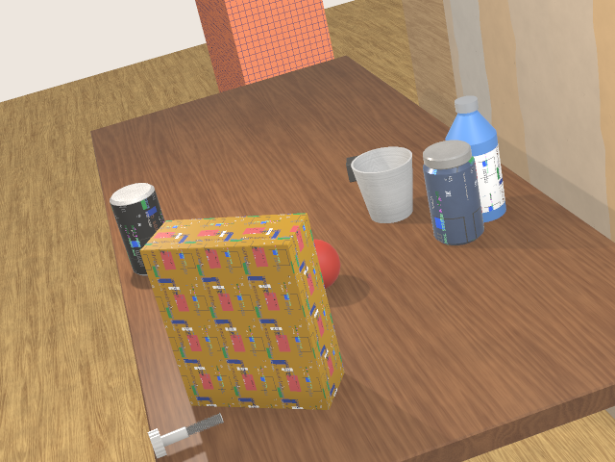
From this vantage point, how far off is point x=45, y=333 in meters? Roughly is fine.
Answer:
2.8 m
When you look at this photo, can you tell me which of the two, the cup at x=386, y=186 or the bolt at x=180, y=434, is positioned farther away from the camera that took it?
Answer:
the cup
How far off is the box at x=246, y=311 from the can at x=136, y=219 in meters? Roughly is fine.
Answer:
0.4 m
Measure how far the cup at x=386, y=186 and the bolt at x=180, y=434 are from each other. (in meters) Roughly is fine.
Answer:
0.5 m
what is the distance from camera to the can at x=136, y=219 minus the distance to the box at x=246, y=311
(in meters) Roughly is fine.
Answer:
0.4 m
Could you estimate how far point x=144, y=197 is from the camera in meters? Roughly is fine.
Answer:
1.3 m
